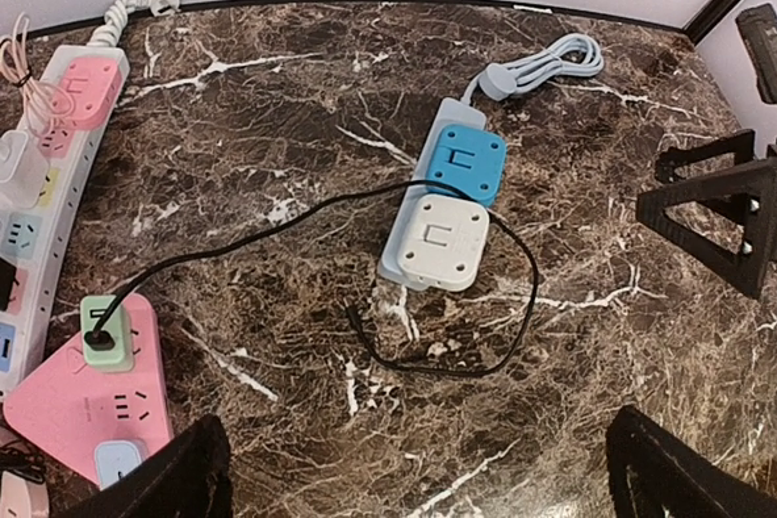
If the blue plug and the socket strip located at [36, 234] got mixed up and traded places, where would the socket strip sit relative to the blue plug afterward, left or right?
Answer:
right
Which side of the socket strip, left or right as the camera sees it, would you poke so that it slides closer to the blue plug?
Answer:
left
